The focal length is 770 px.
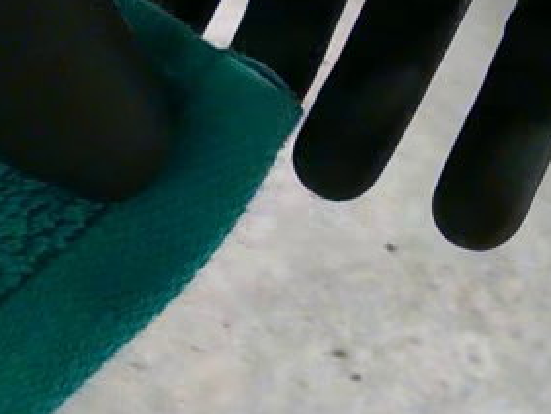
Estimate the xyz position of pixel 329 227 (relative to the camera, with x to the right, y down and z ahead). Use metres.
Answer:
(0.049, 0.019, 0.710)

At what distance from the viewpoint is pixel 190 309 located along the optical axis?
23.88 inches

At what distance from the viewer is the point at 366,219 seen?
0.738 metres

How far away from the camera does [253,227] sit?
670mm

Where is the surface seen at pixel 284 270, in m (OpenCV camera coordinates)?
(0.007, 0.055, 0.662)

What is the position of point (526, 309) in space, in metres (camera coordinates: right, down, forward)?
(0.244, 0.100, 0.761)

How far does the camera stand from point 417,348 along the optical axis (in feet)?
2.247

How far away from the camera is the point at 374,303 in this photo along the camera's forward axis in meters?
0.693

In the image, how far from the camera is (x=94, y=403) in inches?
21.05

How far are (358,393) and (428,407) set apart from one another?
0.221ft

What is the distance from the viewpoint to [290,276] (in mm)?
663

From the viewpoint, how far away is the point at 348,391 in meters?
0.630

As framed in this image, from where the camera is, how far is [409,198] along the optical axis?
78.2 centimetres
